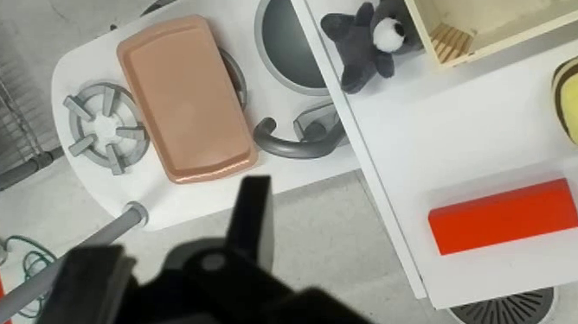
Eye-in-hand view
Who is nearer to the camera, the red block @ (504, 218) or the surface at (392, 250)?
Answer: red block @ (504, 218)
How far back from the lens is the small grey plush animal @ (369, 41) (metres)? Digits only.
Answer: 0.380
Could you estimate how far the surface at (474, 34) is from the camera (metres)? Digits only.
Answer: 0.382
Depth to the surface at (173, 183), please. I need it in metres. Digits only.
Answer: 0.945
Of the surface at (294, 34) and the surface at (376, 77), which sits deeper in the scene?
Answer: surface at (294, 34)
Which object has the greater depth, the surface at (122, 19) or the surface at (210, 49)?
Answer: surface at (122, 19)
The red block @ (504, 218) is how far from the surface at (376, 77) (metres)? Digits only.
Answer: 0.124
